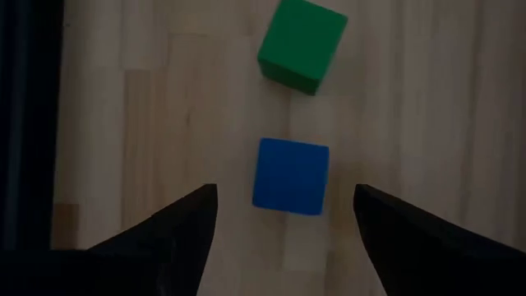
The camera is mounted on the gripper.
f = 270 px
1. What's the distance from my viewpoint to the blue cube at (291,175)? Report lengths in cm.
10.9 cm.
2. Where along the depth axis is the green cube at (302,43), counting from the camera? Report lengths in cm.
11.0 cm.
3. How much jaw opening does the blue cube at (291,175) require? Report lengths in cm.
2.9 cm.
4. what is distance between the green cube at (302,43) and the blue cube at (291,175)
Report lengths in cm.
5.5 cm.
